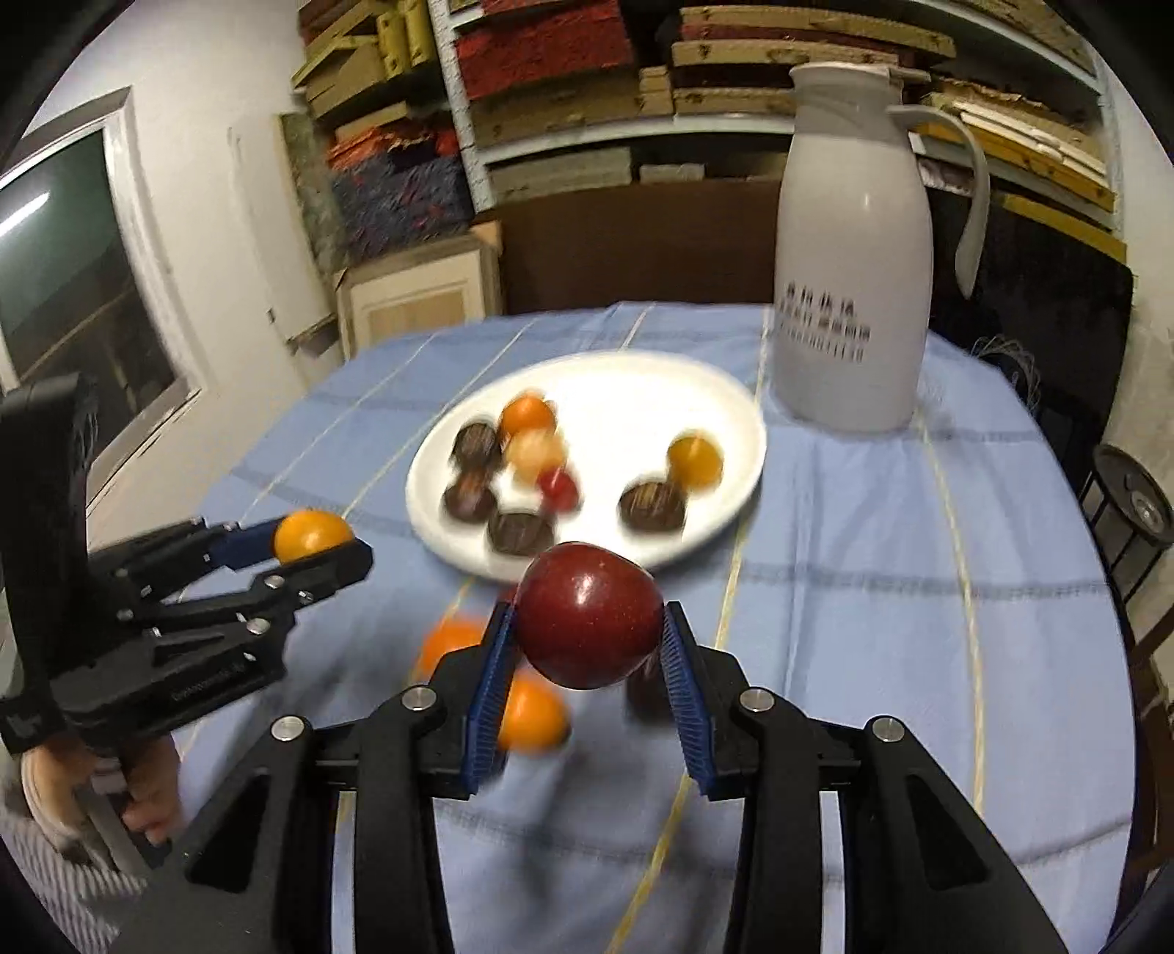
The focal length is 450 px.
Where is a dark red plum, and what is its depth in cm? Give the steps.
Position in the image: (588, 623)
Edge pixels: (513, 616), (665, 616)
Span in pixels = 665 − 513 = 152 px
True span ≈ 3.8 cm
Depth = focal length × true span ÷ span in pixels = 450 × 3.8 ÷ 152 = 11.2 cm
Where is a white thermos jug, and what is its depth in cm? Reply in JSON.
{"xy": [855, 243], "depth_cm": 23.4}
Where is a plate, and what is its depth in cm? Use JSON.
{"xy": [727, 411], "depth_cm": 33.2}
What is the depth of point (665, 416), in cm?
36.6
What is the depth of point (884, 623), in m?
0.21
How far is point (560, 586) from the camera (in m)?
0.11
